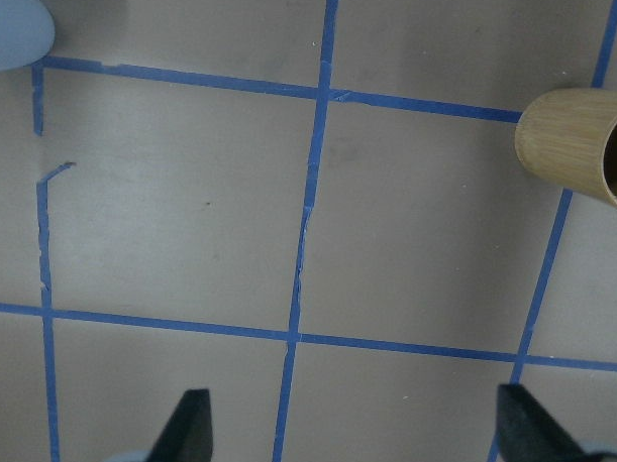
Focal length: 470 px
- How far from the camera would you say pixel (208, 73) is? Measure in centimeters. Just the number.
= 40.1
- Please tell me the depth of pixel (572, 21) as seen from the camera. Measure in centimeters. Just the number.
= 38.7
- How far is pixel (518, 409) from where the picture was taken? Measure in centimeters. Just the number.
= 13.0
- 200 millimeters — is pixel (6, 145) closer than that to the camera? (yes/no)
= no
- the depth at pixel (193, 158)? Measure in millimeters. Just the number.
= 424
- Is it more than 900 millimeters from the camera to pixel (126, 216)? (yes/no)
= no
